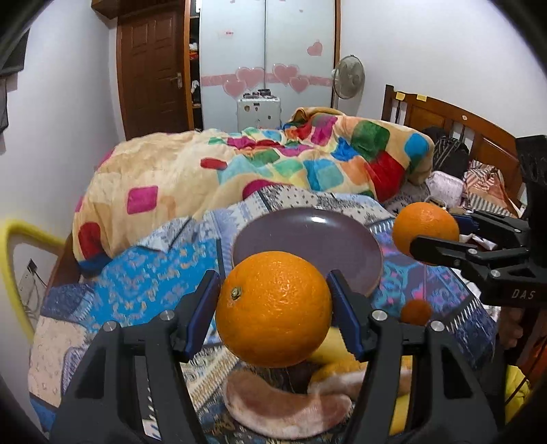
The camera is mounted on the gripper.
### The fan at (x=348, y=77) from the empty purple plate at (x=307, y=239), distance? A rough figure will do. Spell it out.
one hundred seventy-three centimetres

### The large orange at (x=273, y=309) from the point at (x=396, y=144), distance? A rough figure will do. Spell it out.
sixty-nine centimetres

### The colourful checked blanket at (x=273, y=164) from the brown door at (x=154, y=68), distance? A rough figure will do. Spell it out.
two hundred thirty-one centimetres

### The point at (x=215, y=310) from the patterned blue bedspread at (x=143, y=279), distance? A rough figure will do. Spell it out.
twenty centimetres

